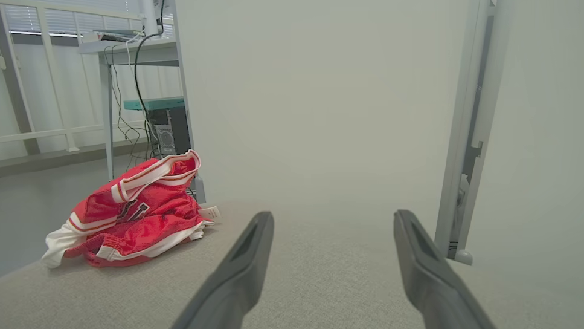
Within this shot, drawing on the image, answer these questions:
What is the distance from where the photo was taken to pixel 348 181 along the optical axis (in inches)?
31.66

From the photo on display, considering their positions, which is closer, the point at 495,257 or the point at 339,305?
the point at 339,305

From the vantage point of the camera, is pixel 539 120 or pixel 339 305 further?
pixel 539 120

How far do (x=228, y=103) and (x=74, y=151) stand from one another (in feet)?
7.348

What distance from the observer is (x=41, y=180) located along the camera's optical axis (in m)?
2.333

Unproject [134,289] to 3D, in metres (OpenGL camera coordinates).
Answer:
(-0.188, -0.151, -0.368)

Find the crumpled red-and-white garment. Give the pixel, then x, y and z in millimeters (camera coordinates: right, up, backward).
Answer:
[130, 215], at (-235, -76, -460)

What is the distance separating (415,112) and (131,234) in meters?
0.581

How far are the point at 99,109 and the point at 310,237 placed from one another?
9.397 feet

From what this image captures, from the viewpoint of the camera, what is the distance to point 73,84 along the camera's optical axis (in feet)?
8.538

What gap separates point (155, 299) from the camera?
34.6 centimetres

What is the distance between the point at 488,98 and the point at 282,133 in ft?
1.821

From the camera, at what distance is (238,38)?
0.962m

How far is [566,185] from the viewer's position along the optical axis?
0.491 meters

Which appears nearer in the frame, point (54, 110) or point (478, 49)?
point (478, 49)

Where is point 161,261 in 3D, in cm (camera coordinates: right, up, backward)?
(-18.0, -13.5, -42.6)

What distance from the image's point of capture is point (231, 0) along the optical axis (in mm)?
947

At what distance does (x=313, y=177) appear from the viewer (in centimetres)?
88.5
